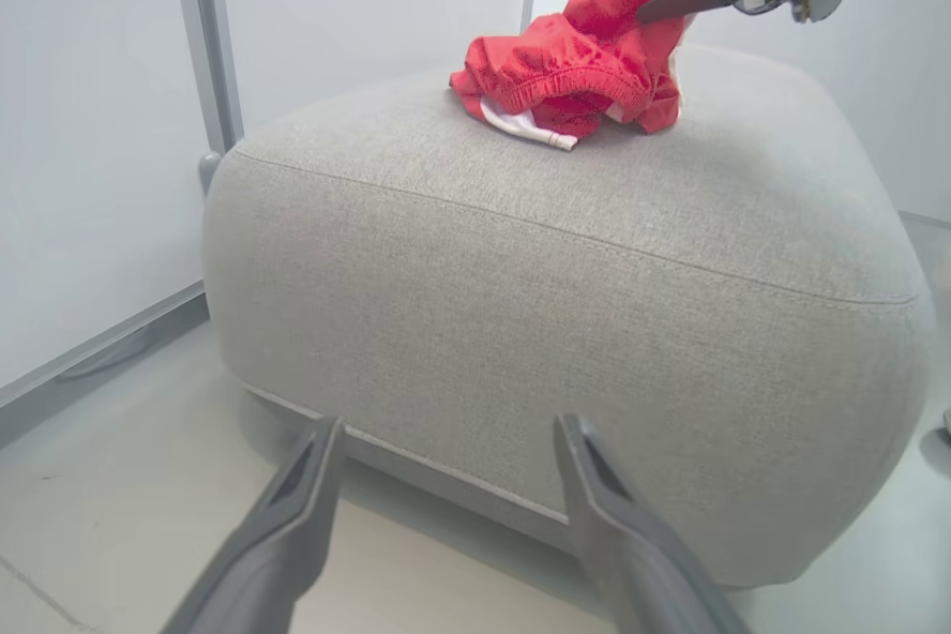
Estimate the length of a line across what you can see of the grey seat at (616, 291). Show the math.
Actual size ≈ 52.3 cm
Opposite edges: (207, 191), (928, 368)
Size in the image = √((928 − 207)² + (368 − 191)²) = 742 px
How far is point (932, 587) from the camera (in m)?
0.513
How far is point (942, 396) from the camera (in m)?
0.761
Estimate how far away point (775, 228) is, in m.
0.303
